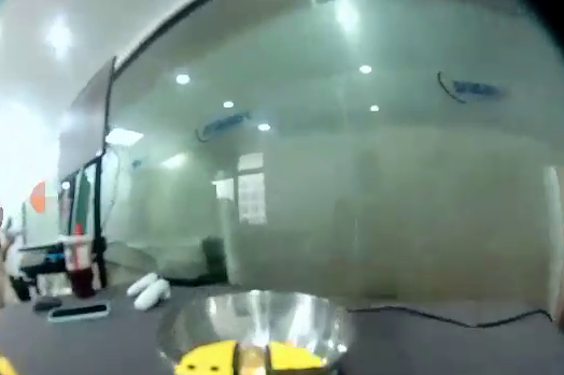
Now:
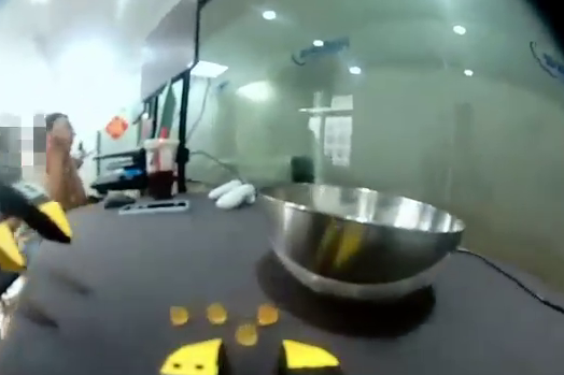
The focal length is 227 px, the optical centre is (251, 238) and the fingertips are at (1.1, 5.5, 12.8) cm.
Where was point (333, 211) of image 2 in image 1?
[229, 327]
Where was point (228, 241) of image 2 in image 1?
[149, 342]
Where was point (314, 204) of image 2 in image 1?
[211, 321]
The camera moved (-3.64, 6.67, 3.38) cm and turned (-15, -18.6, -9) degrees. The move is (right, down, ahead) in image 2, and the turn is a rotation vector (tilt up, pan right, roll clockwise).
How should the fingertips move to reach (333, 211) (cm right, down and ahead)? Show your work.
In image 1: (229, 327)
Lens distortion: too large to triangulate
Estimated depth ≈ 26.3 cm
Right of the camera ≈ 9.9 cm
Down from the camera ≈ -3.4 cm
Offset = (right, down, depth) - fingertips = (9.9, -3.4, 26.3) - (1.1, 5.5, 12.8) = (8.8, -8.9, 13.5) cm
If I closed now, would that point be between the fingertips? no
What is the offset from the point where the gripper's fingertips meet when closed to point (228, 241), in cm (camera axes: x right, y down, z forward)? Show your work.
In image 1: (149, 342)
Lens distortion: too large to triangulate
Estimated depth ≈ 32.8 cm
Right of the camera = (x - centre x) × depth / focal length = (228 - 251) × 32.8 / 227 = -3.3 cm
Down from the camera = (y - centre y) × depth / focal length = (241 - 238) × 32.8 / 227 = 0.4 cm
Offset = (right, down, depth) - fingertips = (-3.3, 0.4, 32.8) - (1.1, 5.5, 12.8) = (-4.4, -5.1, 20.0) cm
If I closed now, would that point be between the fingertips? no
